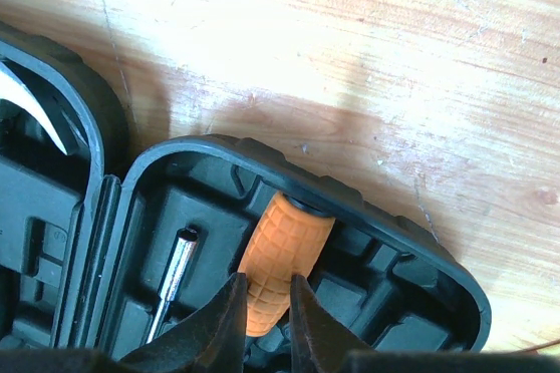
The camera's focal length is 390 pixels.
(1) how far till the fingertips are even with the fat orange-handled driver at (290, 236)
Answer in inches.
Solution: 0.4 in.
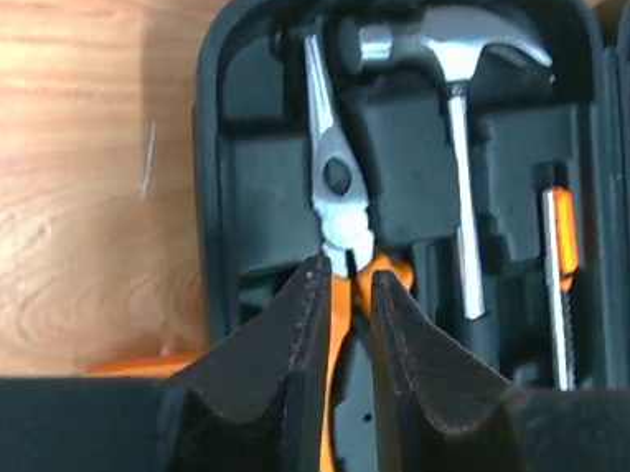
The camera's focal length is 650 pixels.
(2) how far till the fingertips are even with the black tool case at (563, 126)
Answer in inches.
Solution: 3.4 in.
